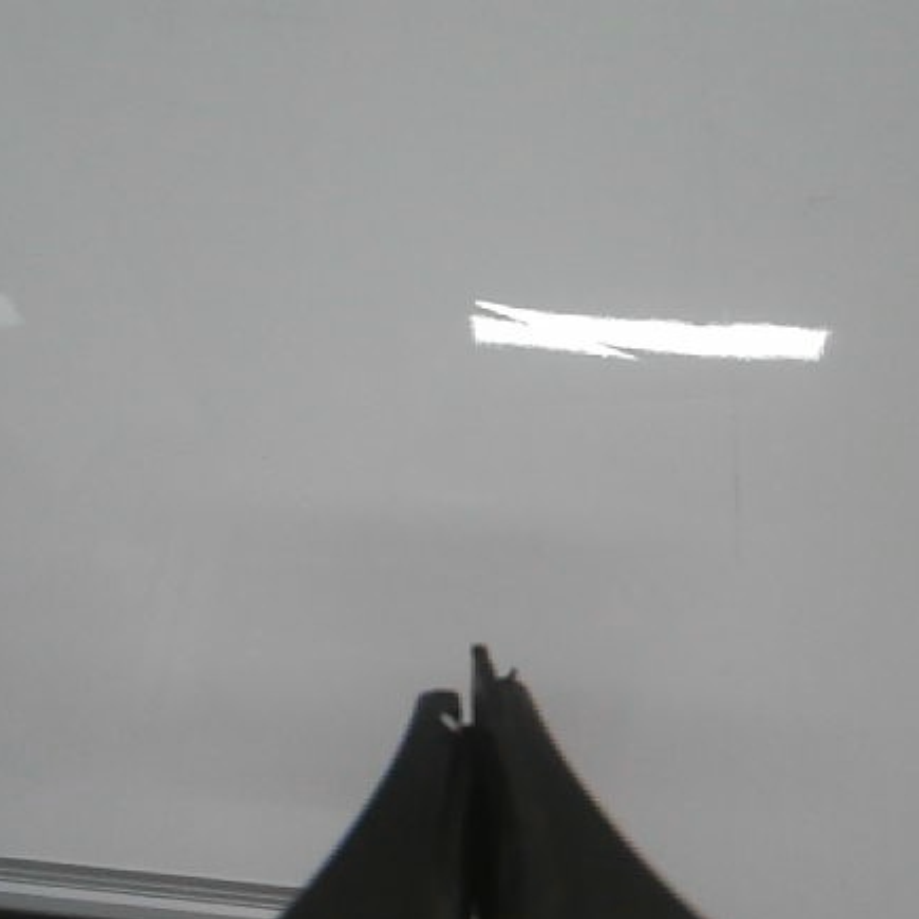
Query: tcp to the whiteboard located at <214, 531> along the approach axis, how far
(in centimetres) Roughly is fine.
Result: 23 cm.
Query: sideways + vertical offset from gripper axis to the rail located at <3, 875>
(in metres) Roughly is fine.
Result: Left 0.17 m; down 0.19 m.
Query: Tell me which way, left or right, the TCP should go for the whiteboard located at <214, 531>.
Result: Left.
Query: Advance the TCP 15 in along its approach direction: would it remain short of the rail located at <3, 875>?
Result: No.
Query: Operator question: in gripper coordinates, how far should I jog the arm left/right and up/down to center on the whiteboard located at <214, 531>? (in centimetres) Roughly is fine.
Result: Left 9 cm; down 7 cm.
